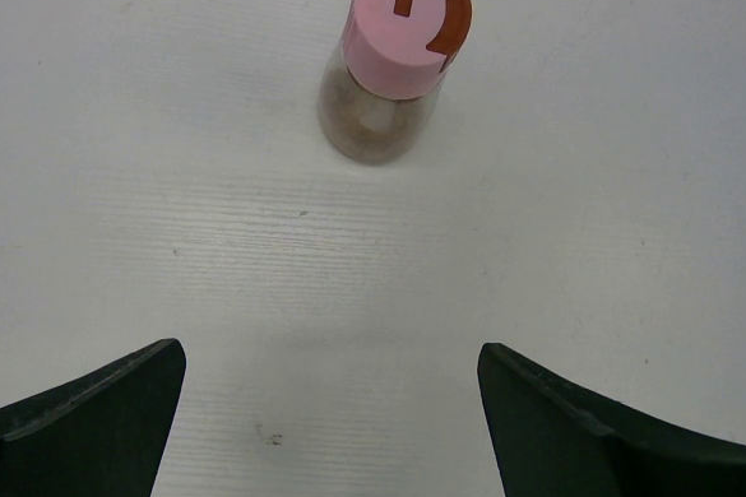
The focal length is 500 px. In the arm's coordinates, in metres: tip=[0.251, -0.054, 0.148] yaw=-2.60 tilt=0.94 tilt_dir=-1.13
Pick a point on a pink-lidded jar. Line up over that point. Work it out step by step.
Pink-lidded jar: at (407, 28)
Going straight down, the gripper lands at: (307, 337)
Offset right in the picture ≈ 0.030 m
Offset up in the picture ≈ 0.118 m
Picture right, in the arm's axes = (cos(yaw), sin(yaw)) = (cos(-2.60), sin(-2.60)) = (-0.857, -0.516)
Picture up, in the arm's axes = (-sin(yaw), cos(yaw)) = (0.516, -0.857)
Move = offset right · picture right + offset up · picture up = 0.030 · (-0.857, -0.516) + 0.118 · (0.516, -0.857) = (0.035, -0.117) m
Goal = tip + move = (0.251, -0.054) + (0.035, -0.117) = (0.286, -0.171) m
Length of the move = √(0.035² + (-0.117)²) = 0.122 m
Lined up before the move (within 0.02 m)? 0.122 ≥ 0.02, so no
